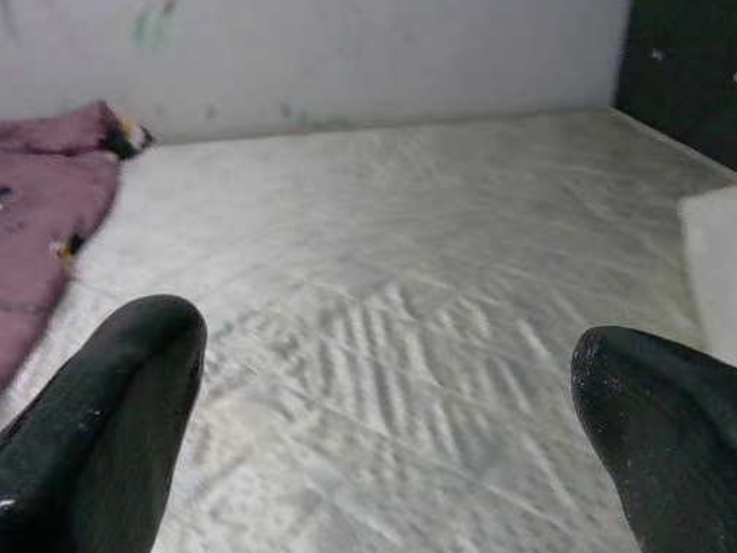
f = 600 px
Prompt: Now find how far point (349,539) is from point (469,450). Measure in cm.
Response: 15.2 cm.

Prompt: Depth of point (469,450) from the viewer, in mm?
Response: 581 mm.

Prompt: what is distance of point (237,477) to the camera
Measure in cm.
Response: 56.1 cm.

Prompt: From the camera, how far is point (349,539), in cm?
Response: 49.9 cm.

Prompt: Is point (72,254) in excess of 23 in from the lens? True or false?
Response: True.

